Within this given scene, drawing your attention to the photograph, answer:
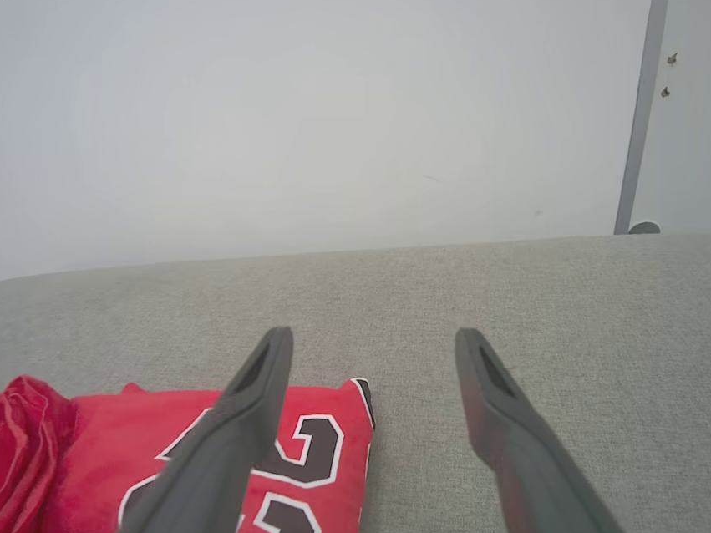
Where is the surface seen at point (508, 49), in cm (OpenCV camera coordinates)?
(17.3, -24.5, 47.7)

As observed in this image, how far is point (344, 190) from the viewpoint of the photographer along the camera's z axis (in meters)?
0.60

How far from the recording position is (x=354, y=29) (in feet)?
1.64

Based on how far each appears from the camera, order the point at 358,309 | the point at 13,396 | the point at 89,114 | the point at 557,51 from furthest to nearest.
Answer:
the point at 89,114, the point at 557,51, the point at 358,309, the point at 13,396

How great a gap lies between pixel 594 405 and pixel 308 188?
0.48 m

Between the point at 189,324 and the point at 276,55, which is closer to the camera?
the point at 189,324

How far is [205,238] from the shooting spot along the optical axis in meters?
0.69

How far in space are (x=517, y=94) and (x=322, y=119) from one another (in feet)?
0.80

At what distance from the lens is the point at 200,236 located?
0.69m

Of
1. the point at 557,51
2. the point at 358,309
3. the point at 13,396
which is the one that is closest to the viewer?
the point at 13,396

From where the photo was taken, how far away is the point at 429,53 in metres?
0.50

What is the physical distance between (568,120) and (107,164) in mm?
661

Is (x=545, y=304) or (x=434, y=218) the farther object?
(x=434, y=218)

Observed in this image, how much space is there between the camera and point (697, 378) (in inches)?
8.79

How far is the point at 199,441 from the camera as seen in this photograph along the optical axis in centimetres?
7.1

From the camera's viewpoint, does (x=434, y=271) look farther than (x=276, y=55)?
No

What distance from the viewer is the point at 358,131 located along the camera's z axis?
1.831 feet

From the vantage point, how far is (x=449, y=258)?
0.40 m

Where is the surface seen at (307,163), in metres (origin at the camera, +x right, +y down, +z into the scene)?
(-0.068, -0.144, 0.594)

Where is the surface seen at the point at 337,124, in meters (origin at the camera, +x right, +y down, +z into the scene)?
(-0.024, -0.186, 0.558)

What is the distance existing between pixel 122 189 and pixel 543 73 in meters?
0.63

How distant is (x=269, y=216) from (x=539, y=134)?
0.39m

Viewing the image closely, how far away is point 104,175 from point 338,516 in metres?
0.69
